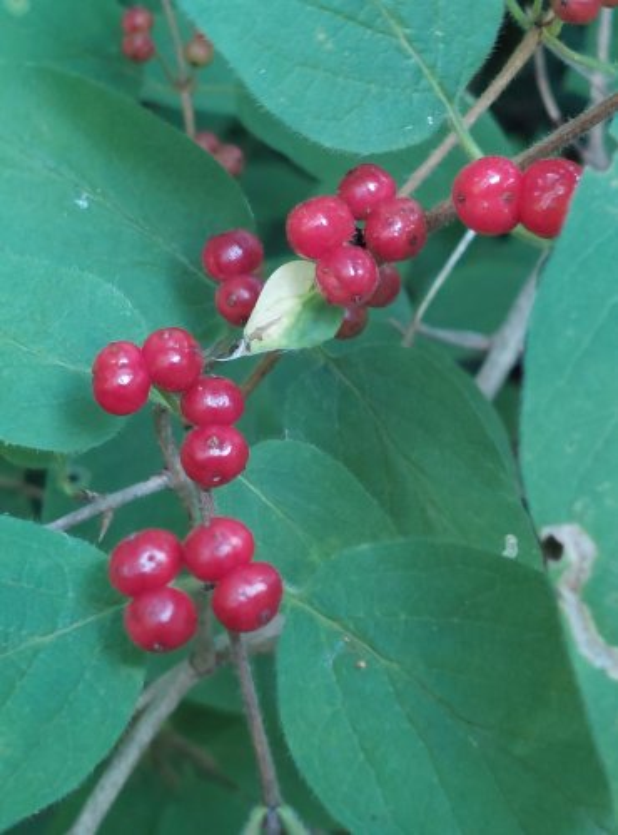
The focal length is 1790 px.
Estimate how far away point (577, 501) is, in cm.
13.3
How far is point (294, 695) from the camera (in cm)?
15.5
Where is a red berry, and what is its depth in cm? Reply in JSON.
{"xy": [488, 196], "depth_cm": 15.7}
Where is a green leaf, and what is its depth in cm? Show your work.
Position in the image: (416, 443)
Edge pixels: (316, 369), (536, 550)
Size in pixels = sqrt((536 - 316)^2 + (550 - 369)^2) = 285 px
Real size: about 3.0 cm
Distance = focal length * real size / size in pixels = 1790 * 3.0 / 285 = 18.8 cm
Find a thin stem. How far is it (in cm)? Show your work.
Position in the image: (256, 723)
Edge pixels: (234, 633), (274, 809)
Size in pixels = sqrt((274 - 234)^2 + (809 - 633)^2) = 180 px
Real size: about 1.6 cm
Distance = focal length * real size / size in pixels = 1790 * 1.6 / 180 = 15.9 cm
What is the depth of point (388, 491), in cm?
18.5
